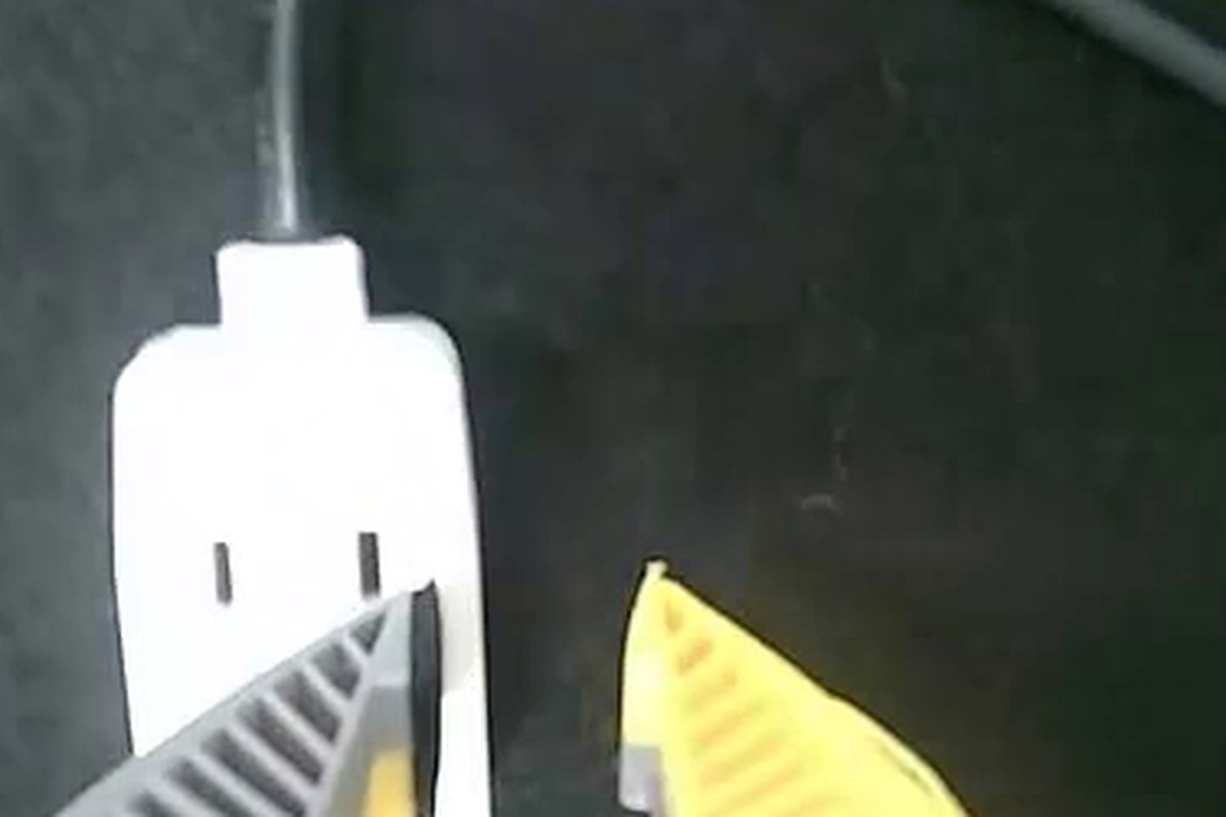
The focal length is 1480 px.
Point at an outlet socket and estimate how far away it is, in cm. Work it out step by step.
Location: (282, 465)
Edge pixels: (117, 583), (480, 564)
Size in pixels = √((480 − 117)² + (583 − 564)²) = 363 px
Real size ≈ 3.0 cm
Depth = focal length × real size ÷ size in pixels = 1480 × 3.0 ÷ 363 = 12.2 cm
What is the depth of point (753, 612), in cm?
13.4
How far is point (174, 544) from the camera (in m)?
0.12
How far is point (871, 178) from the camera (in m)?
0.12
